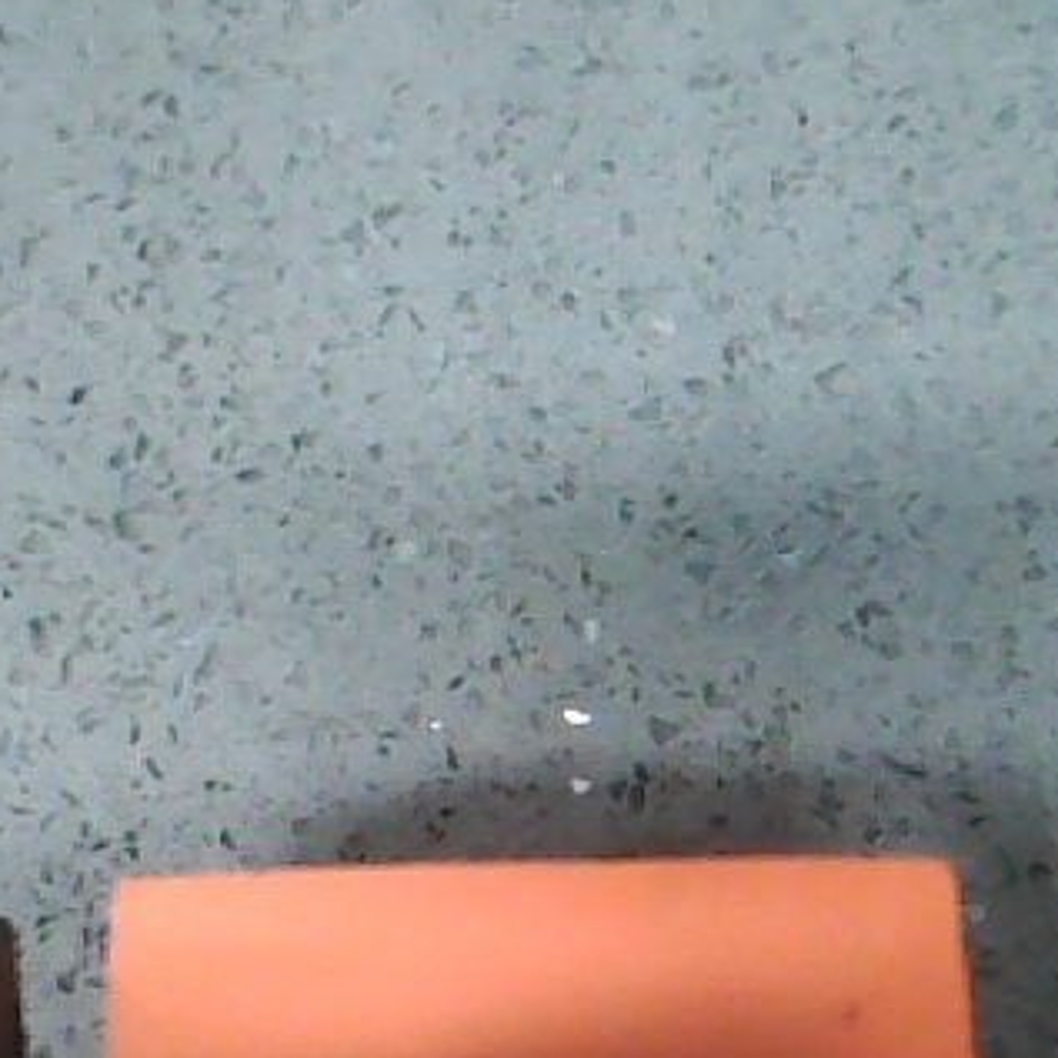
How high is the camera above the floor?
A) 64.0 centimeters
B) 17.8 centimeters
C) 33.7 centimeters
B) 17.8 centimeters
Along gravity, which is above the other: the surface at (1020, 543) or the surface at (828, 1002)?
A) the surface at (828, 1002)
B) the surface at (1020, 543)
A) the surface at (828, 1002)
